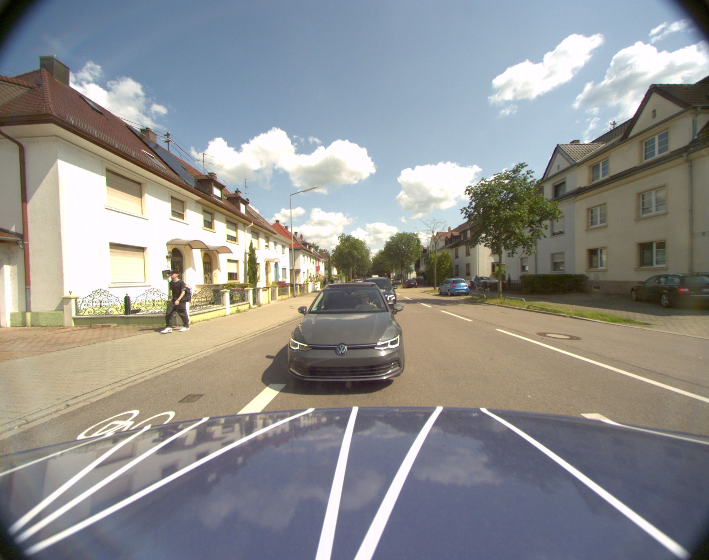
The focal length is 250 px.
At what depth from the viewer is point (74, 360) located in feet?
16.7

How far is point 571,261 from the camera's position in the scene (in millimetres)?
19589

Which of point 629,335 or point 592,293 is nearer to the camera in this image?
point 629,335

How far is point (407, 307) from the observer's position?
14.1 metres

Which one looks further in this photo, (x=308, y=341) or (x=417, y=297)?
(x=417, y=297)

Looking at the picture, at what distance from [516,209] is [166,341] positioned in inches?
627

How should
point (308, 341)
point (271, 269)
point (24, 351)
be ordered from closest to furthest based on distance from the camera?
point (308, 341)
point (24, 351)
point (271, 269)

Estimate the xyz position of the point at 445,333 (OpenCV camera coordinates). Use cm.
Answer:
(262, 148, 727)

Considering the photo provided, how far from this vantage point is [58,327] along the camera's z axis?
785 cm

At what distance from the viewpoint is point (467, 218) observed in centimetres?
1571

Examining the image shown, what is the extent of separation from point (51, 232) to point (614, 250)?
27.7 meters

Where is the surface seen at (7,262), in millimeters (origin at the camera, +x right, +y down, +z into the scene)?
(-11055, -649, 7894)

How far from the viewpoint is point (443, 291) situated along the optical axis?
72.4ft

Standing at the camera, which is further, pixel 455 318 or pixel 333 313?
pixel 455 318

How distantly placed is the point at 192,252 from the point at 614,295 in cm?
2628

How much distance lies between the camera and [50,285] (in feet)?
26.0

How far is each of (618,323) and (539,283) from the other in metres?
11.1

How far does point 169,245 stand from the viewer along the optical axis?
1219 cm

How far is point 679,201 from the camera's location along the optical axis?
1283 centimetres

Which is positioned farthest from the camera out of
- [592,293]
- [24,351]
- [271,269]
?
[271,269]

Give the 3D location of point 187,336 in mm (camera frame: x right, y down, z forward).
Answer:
(-4825, 1547, 7133)

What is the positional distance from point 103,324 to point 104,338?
1.48m

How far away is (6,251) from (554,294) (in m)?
28.5
